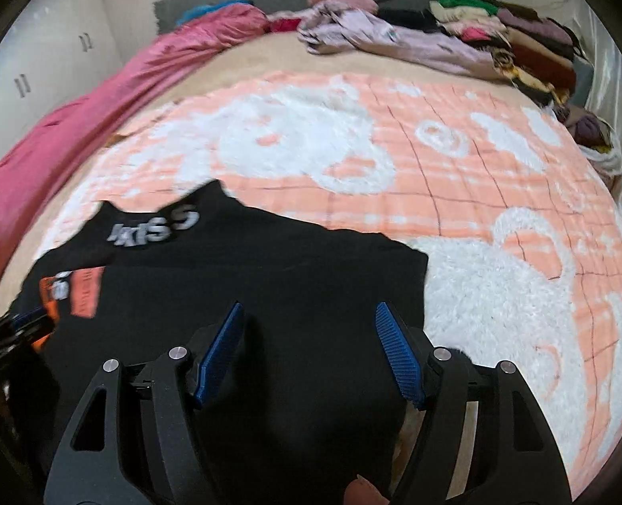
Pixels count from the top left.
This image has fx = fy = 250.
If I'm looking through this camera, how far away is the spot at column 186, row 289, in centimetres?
The camera sees the spot at column 186, row 289 at a depth of 13.7 cm.
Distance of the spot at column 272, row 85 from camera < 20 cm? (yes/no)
no
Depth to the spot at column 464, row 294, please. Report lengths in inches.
From the lens, the spot at column 464, row 294 is about 5.2 in away.
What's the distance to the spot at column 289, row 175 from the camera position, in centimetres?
Looking through the camera, the spot at column 289, row 175 is about 20.5 cm away.
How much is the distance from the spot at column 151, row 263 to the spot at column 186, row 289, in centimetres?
Measured point to point, the spot at column 151, row 263 and the spot at column 186, row 289 are 4.2 cm apart.
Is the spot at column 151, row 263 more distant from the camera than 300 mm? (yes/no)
no
